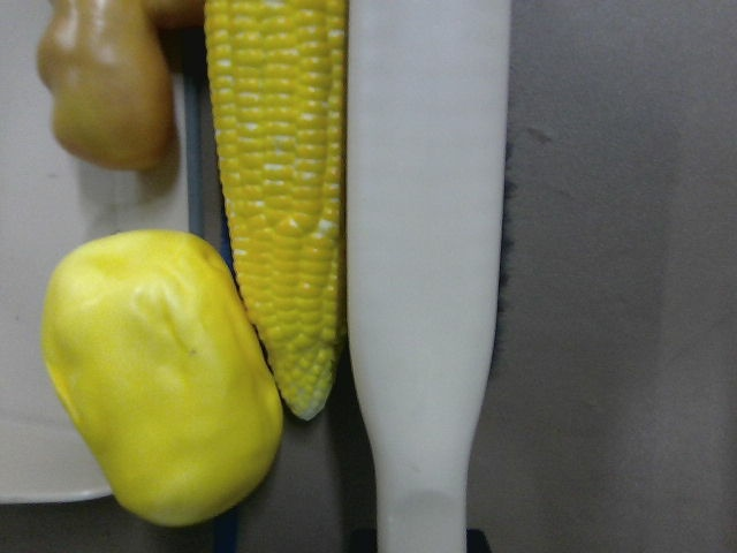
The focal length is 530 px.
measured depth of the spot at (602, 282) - 183 mm
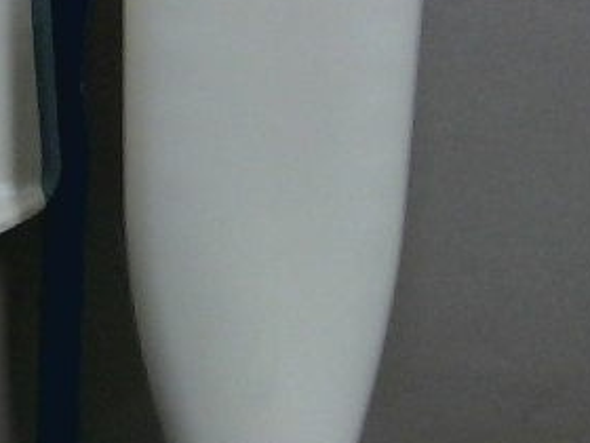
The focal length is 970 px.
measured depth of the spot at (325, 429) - 134 mm
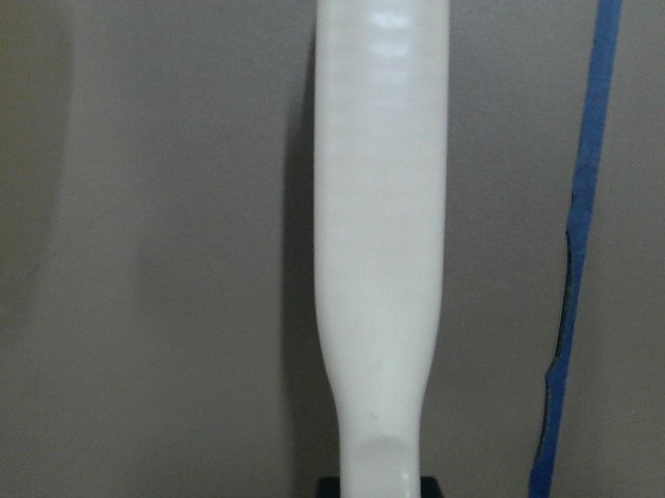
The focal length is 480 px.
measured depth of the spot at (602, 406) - 216 mm
